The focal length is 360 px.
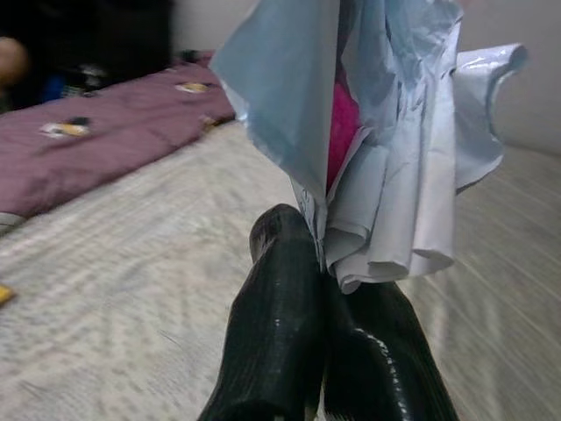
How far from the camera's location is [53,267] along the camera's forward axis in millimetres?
505

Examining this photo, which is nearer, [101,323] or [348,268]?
[348,268]

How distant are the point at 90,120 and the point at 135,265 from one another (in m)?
0.563

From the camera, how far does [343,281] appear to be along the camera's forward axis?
6.4cm

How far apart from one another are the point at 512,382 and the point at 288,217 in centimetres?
47.9

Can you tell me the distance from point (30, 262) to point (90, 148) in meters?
0.343

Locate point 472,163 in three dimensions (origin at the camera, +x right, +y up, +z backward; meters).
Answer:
(0.039, 0.009, -0.071)

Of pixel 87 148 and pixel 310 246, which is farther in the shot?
pixel 87 148

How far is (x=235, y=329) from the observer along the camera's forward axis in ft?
0.199

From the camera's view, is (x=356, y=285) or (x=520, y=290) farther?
(x=520, y=290)

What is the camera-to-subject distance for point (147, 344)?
41.5cm

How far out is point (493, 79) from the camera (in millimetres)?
68

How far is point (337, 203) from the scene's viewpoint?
0.225 feet

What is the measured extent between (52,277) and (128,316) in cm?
13.7

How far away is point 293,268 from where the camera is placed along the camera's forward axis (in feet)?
0.213

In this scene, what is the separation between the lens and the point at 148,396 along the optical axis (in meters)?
0.365

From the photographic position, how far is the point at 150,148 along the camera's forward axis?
81.9 cm

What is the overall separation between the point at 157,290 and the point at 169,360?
111 mm

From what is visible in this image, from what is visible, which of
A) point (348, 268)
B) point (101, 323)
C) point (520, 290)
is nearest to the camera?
point (348, 268)

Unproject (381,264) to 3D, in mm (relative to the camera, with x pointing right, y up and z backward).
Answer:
(17, -10, -61)

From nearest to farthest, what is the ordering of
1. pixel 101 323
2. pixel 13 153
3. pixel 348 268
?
pixel 348 268 < pixel 101 323 < pixel 13 153

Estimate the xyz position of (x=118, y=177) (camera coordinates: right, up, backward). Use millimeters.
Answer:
(-334, 61, -734)

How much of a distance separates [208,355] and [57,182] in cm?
44.6
